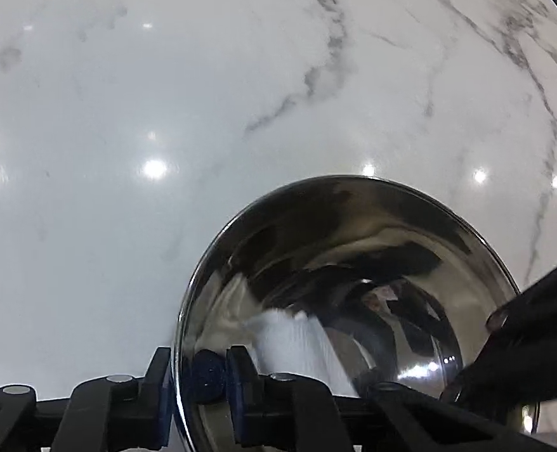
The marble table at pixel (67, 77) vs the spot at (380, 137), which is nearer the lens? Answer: the marble table at pixel (67, 77)
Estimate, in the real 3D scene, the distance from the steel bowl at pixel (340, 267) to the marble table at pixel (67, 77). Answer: roughly 177 mm
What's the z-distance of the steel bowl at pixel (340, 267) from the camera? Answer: roughly 189 mm
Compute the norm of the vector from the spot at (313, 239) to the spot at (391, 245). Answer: roughly 32 mm
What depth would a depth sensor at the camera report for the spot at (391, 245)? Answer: roughly 185 mm
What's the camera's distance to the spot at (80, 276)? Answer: roughly 185 mm
